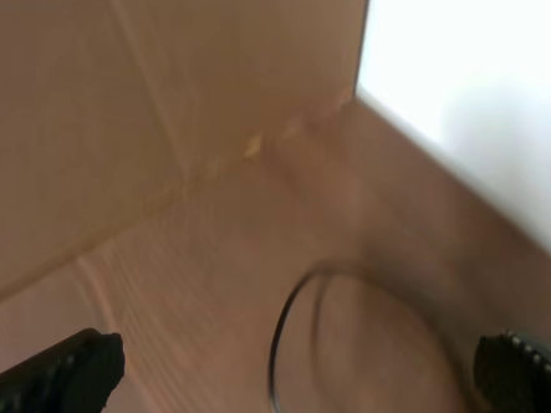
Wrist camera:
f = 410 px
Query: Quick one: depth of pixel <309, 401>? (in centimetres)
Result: 30.1
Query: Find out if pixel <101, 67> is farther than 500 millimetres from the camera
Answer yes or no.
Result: no
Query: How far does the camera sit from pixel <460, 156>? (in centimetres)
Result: 39.3
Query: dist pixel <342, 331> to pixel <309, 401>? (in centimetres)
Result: 5.9
